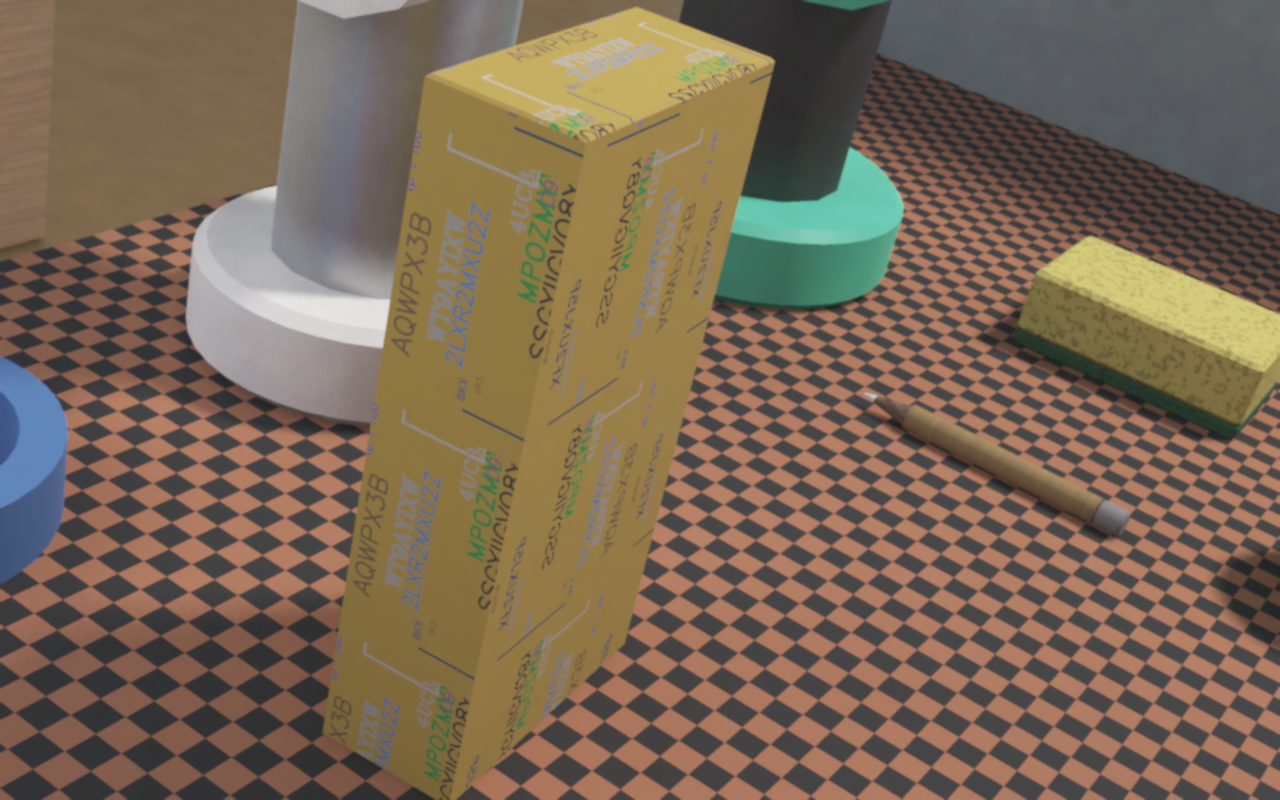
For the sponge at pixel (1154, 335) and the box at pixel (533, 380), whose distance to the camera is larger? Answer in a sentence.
Measured from the camera, the farther of the sponge at pixel (1154, 335) and the box at pixel (533, 380) is the sponge.
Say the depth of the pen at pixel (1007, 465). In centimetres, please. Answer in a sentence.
As far as I can tell, the pen at pixel (1007, 465) is 59.5 cm from the camera.
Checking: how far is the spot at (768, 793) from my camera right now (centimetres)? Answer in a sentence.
The spot at (768, 793) lies at roughly 43.4 cm from the camera.
